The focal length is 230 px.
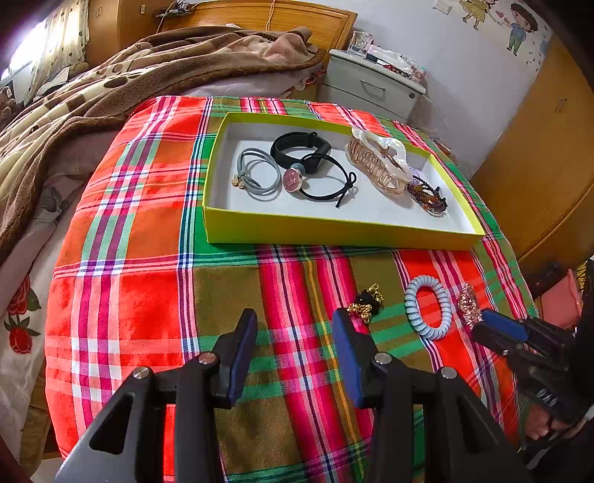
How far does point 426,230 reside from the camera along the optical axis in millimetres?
162

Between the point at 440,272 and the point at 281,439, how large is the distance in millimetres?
193

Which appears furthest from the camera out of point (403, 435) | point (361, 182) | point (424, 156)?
point (424, 156)

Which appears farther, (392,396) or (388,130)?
(388,130)

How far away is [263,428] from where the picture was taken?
0.317ft

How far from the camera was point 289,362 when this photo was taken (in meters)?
0.122

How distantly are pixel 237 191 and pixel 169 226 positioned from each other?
0.063 m

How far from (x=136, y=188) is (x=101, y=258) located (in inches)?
2.86

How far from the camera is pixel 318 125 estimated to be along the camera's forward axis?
227mm

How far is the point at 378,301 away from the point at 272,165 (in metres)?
0.153

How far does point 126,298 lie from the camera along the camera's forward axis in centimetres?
11.3

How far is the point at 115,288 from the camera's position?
4.46 inches

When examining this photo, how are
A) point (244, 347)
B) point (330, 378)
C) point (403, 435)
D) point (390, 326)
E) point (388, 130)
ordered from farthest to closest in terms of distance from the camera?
point (388, 130) > point (390, 326) > point (330, 378) > point (244, 347) > point (403, 435)

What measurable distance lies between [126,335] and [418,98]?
3.361 ft

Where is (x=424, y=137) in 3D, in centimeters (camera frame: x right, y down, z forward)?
(28.5, -25.9, 39.2)

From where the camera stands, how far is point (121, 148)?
0.181 metres

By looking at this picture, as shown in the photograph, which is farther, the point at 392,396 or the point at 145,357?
the point at 145,357

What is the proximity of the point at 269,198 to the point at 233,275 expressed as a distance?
75 mm

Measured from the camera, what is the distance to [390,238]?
166 mm

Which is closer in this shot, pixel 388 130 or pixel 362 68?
pixel 388 130

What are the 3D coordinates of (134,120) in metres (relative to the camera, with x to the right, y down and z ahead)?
(-0.227, -0.193, 0.224)

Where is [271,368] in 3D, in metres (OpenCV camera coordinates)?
(-0.012, 0.064, 0.118)

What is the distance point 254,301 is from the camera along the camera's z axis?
0.136 m
